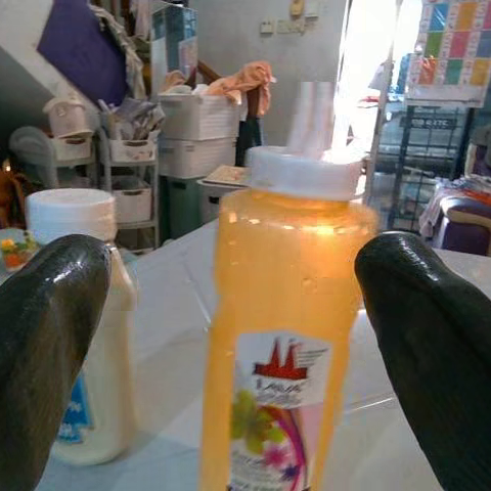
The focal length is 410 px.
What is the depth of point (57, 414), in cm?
7.2
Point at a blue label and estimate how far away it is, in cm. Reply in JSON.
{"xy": [78, 419], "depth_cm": 19.7}
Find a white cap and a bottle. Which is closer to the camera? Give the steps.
White cap: pixel (57, 212), depth ≈ 17.8 cm
Bottle: pixel (292, 230), depth ≈ 13.2 cm
Depths: 13.2 < 17.8
Answer: bottle
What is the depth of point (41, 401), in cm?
6.4
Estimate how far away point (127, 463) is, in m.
0.215
